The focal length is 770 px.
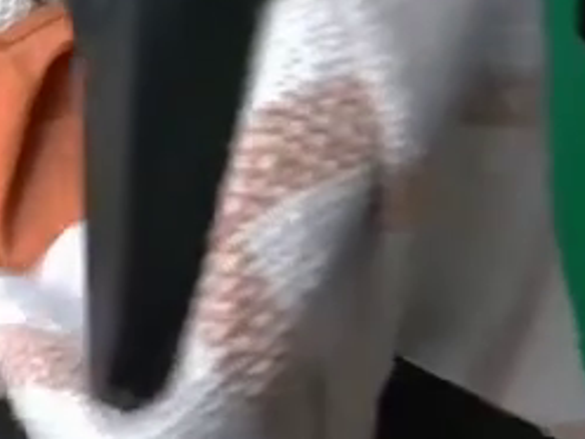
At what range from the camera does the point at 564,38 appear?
17.70 inches

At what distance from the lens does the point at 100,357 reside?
63mm

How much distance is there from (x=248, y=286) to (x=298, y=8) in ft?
0.078

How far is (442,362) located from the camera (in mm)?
100

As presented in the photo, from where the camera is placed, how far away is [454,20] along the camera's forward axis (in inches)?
2.76

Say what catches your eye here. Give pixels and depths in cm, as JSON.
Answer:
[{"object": "white towel", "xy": [331, 263], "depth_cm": 6.4}]

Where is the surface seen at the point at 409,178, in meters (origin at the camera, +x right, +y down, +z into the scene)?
(0.009, -0.003, 0.067)

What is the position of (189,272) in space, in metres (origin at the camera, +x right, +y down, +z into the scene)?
(-0.008, 0.004, 0.061)

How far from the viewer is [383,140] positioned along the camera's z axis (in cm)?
6.5

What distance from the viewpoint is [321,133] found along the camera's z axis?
0.064 meters

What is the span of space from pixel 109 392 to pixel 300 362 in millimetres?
16

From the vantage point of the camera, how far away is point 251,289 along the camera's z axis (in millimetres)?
61

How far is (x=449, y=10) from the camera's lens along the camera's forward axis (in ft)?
0.229

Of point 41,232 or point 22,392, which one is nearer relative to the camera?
point 22,392

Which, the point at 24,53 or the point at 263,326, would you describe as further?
the point at 24,53

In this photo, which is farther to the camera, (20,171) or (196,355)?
(20,171)

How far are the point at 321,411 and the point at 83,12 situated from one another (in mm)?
47
